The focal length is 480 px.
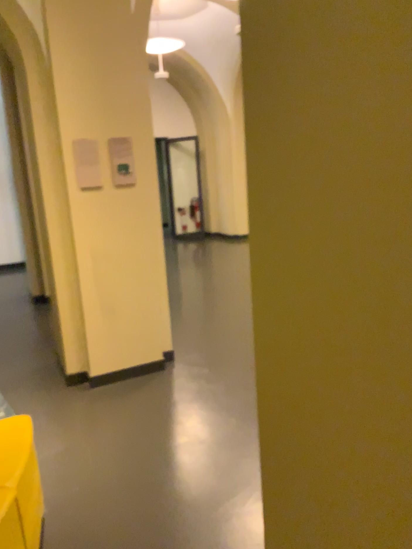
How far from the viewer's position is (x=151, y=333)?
3543 millimetres

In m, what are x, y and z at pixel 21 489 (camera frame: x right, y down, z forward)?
(-0.66, 0.77, 1.71)

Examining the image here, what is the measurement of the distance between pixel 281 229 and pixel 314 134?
0.14 m

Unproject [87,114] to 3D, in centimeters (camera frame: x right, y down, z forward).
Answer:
(-76, -103, 306)

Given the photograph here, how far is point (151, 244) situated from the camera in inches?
137

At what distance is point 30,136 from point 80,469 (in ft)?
6.98

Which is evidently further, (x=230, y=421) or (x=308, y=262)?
(x=230, y=421)

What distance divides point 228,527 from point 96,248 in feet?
6.43

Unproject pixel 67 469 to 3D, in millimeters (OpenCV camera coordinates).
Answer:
(-711, 1003, 2455)

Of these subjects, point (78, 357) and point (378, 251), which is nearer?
point (378, 251)

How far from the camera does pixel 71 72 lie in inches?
118

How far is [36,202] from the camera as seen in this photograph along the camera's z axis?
3299mm

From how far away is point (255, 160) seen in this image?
0.66 meters

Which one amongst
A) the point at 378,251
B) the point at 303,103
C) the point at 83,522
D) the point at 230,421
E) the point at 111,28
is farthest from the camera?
the point at 111,28

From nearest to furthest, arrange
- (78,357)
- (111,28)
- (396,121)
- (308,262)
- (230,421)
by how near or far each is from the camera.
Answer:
(396,121) → (308,262) → (230,421) → (111,28) → (78,357)

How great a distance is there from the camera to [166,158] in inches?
138

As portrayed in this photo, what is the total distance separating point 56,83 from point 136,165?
0.70 meters

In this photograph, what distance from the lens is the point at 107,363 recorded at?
344cm

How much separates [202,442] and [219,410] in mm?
370

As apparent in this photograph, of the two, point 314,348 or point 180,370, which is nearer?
point 314,348

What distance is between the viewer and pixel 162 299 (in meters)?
3.58

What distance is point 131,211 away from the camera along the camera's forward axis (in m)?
3.31

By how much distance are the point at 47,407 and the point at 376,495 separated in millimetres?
2937
